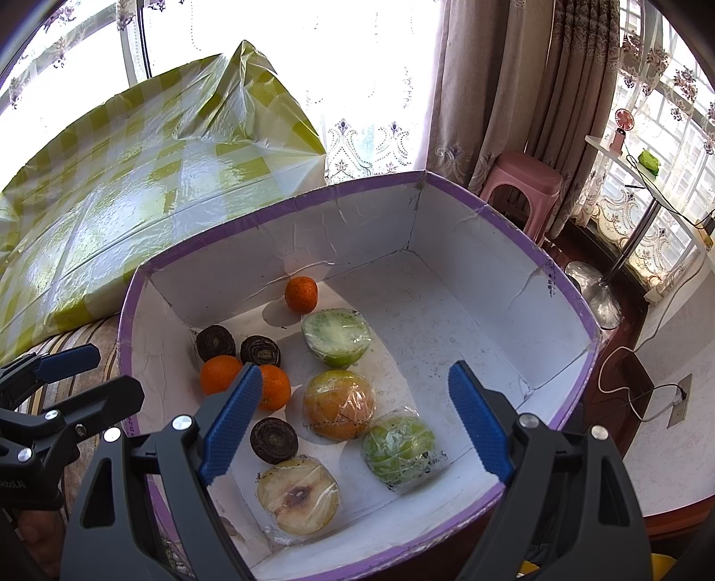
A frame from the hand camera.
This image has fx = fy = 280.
1. Which is closer to the camera if you compare the point at (167, 134) and the point at (194, 279)? Use a full sentence.
Of the point at (167, 134) and the point at (194, 279), the lower depth value goes to the point at (194, 279).
2. Range to the point at (248, 213)? Measure in millimetres. Use a full sentence.
The z-distance from the camera to the point at (248, 213) is 210 mm.
3. distance from camera to the point at (304, 180)? Measure in millimetres. Use a full sentence.
From the viewpoint of this photo, the point at (304, 180) is 249 mm away.
4. Is the separation between the point at (485, 122) and the camera under 400 mm?
no
